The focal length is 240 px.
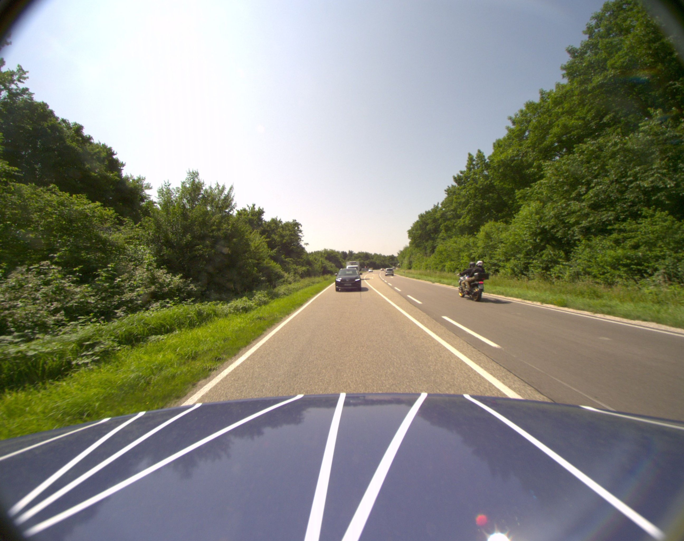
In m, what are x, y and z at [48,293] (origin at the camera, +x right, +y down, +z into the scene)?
(-7.96, 0.54, 6.50)

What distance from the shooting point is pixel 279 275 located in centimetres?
2630

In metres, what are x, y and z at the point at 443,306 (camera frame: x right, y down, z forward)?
(4.19, 1.37, 10.01)

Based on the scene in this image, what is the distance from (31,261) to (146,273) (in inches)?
156

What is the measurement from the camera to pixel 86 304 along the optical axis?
649cm

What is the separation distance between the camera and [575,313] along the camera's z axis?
25.5ft

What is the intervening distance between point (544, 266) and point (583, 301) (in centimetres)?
691

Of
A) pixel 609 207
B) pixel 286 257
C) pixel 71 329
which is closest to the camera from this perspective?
pixel 71 329

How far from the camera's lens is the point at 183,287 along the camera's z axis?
10663 mm

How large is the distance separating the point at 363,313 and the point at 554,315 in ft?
19.8

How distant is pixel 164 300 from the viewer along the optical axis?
30.6 feet

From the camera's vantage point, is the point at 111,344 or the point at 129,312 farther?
the point at 129,312

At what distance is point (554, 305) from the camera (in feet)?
29.4

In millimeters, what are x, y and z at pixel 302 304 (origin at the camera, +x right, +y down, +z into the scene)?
(-2072, 1550, 12060)

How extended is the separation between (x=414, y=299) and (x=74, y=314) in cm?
1203

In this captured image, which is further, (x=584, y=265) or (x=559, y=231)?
(x=559, y=231)

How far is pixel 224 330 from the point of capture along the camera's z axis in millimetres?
6396

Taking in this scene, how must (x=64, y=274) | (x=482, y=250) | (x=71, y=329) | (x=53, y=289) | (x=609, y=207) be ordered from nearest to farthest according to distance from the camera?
(x=71, y=329) → (x=53, y=289) → (x=64, y=274) → (x=609, y=207) → (x=482, y=250)

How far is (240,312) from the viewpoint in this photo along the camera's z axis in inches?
384

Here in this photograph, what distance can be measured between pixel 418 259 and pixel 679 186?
155ft

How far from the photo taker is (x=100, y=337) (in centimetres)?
466

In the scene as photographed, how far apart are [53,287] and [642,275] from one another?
2091cm

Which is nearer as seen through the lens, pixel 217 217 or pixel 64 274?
pixel 64 274
